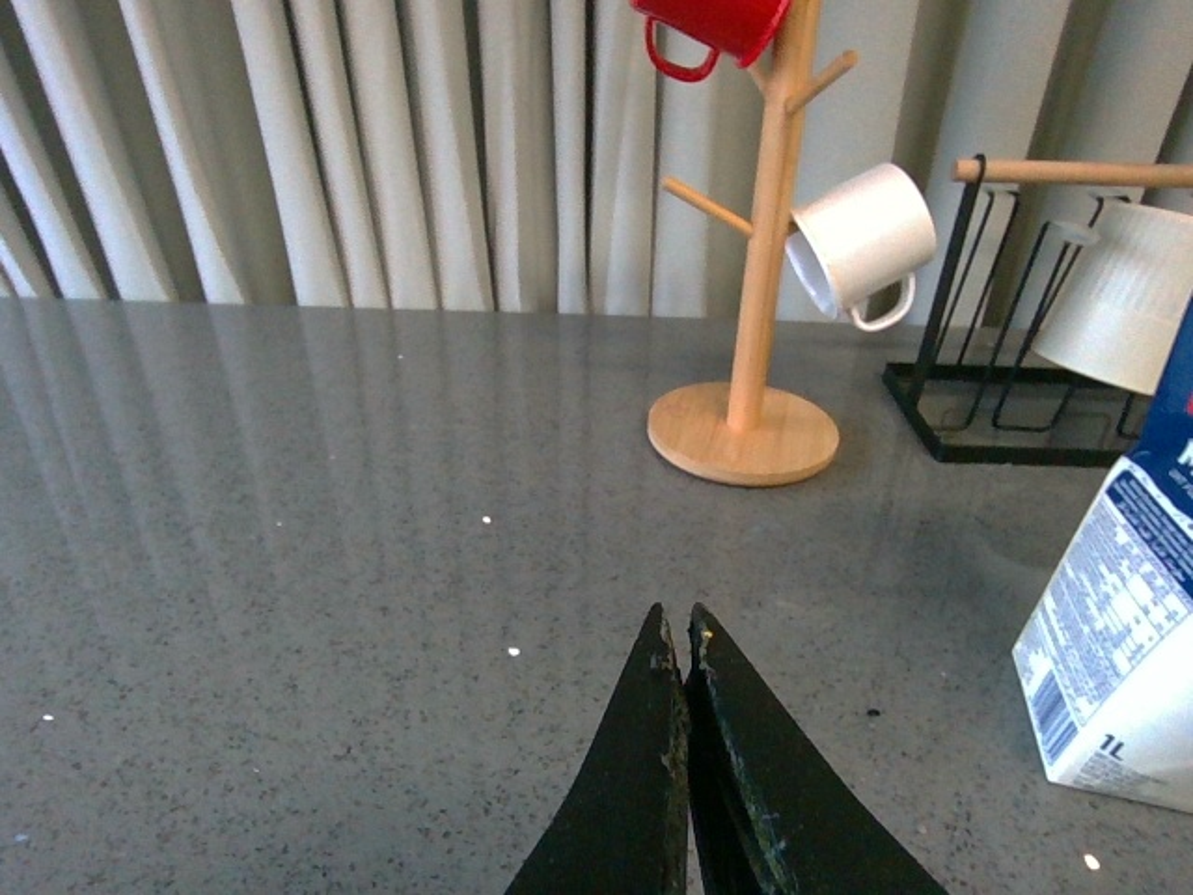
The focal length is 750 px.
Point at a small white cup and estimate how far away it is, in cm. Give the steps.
Location: (862, 239)
Opposite edges: (804, 287), (931, 220)
Apparent size = sqrt((931 - 804)**2 + (287 - 220)**2) = 144 px
Actual size ~ 8.5 cm
Depth = focal length * actual size / apparent size = 750 * 8.5 / 144 = 44.3 cm
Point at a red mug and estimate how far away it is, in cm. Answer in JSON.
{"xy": [720, 27], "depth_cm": 35.4}
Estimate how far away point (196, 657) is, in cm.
32.4
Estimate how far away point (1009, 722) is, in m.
0.310
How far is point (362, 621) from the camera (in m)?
0.347
